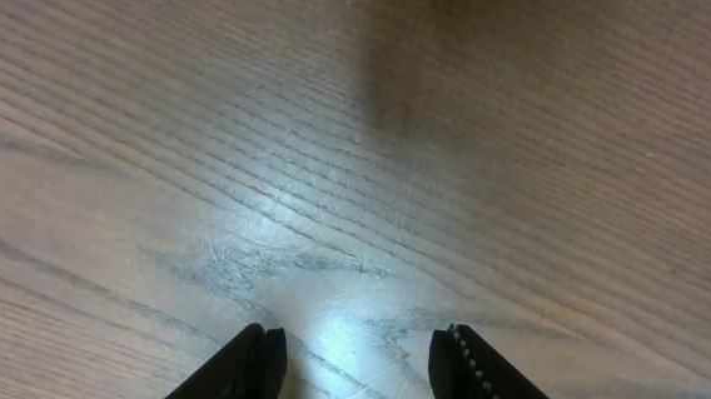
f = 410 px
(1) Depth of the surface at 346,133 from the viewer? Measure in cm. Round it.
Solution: 18
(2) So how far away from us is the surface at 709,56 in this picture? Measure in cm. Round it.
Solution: 17
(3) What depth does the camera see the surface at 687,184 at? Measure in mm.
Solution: 186
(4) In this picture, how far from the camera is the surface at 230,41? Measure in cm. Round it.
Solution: 17
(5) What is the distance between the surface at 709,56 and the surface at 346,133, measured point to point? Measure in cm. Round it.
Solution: 16
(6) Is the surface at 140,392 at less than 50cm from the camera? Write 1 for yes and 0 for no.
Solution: 1
